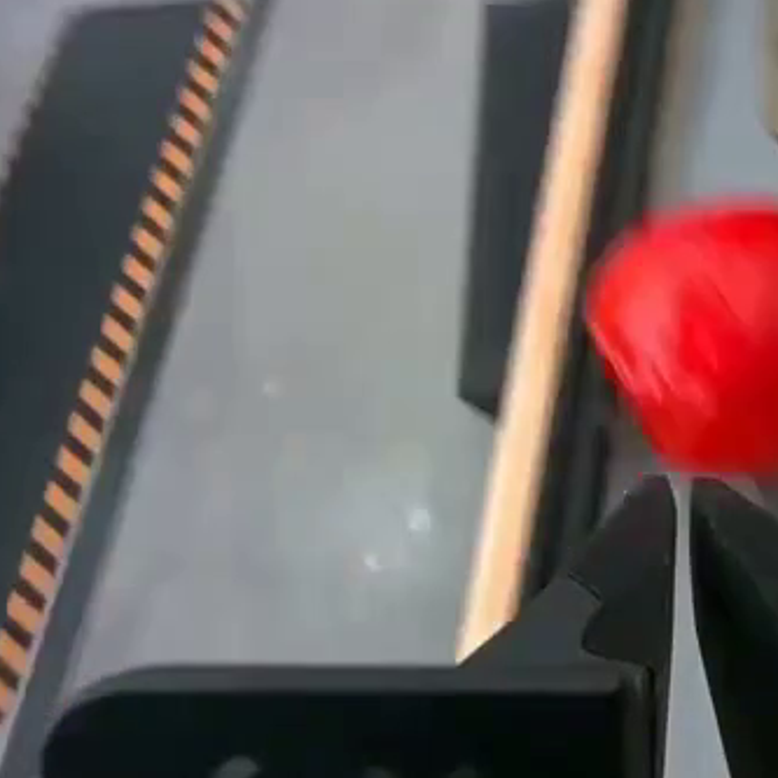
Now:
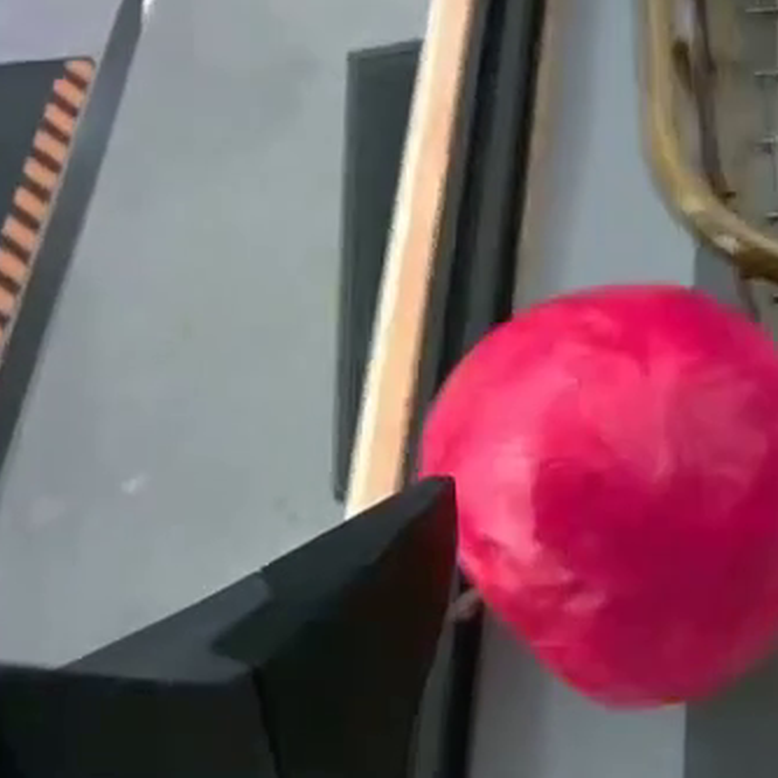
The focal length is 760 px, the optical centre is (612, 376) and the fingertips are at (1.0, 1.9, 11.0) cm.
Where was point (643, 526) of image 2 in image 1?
[741, 356]
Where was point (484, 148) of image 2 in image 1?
[627, 105]
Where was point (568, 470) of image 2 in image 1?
[698, 328]
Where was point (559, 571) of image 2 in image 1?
[686, 385]
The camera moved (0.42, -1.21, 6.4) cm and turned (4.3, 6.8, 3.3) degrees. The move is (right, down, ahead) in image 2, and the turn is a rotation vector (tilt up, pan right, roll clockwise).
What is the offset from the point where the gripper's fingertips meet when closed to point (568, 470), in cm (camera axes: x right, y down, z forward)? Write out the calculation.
In image 1: (698, 328)
Lens distortion: small
Without the rotation = (698, 328) rotated by (-4.3, -6.8, -3.3) degrees = (606, 383)
Parallax in y = 383 - 470 = -87 px
Pixels from centre = 383 - 376 = 7 px
Depth = (focal length · move down - pixels from centre · move ahead) / parallax = (760 · (-1.21) - 7 · 6.4) / (-87) = (-919.6 - 44.8) / (-87) = -964.4 / (-87) = 11.1 cm
Right of the camera = (x - centre x) · depth / focal length = (568 - 612) · 11.1 / 760 = -0.6 cm
Down from the camera = (y - centre y) · depth / focal length = (470 - 376) · 11.1 / 760 = 1.4 cm
Offset = (right, down, depth) - fingertips = (-0.6, 1.4, 11.1) - (1.0, 1.9, 11.0) = (-1.6, -0.5, 0.1) cm
Between the fingers? yes
